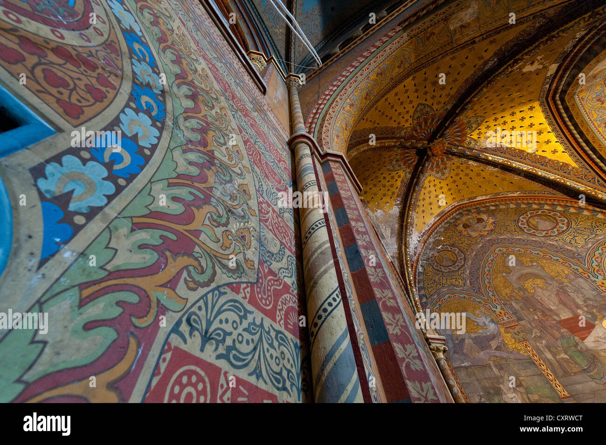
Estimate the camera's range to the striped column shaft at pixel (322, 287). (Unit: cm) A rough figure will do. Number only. 350
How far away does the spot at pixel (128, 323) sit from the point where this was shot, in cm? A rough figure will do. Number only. 252
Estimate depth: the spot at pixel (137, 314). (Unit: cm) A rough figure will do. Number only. 256
